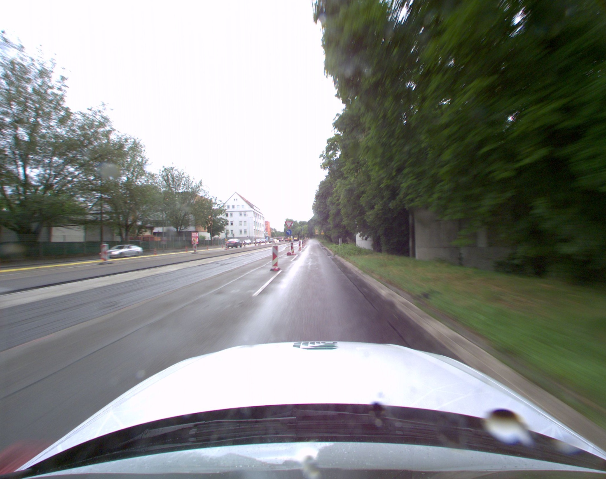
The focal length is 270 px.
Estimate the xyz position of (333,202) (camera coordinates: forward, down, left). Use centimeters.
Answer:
(4086, -556, -470)

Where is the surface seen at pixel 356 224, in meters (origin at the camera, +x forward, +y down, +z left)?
(25.94, -1.38, -5.15)

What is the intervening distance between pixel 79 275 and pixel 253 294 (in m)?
8.84

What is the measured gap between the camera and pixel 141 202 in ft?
101

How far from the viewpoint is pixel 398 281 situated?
7.58 m

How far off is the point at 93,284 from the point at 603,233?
14578 mm

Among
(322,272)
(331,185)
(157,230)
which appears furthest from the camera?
(157,230)

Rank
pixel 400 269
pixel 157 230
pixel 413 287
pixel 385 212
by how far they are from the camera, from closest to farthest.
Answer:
pixel 413 287, pixel 400 269, pixel 385 212, pixel 157 230

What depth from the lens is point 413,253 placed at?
19128 mm

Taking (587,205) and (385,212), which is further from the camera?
(385,212)

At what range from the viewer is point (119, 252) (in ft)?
94.2

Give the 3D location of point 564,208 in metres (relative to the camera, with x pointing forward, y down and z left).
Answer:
(6.76, -0.78, -6.73)

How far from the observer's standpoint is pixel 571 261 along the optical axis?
7.25 m

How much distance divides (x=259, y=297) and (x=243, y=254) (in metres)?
23.3

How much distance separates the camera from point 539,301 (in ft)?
17.6

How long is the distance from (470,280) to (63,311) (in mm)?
10388

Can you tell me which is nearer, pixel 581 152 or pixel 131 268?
pixel 581 152

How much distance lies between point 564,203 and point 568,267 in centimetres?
178

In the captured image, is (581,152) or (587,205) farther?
(587,205)

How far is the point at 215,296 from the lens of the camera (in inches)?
293

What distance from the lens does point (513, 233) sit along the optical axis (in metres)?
7.82

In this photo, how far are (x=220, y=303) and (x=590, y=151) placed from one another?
26.0ft

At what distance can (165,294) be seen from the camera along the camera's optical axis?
7881 millimetres
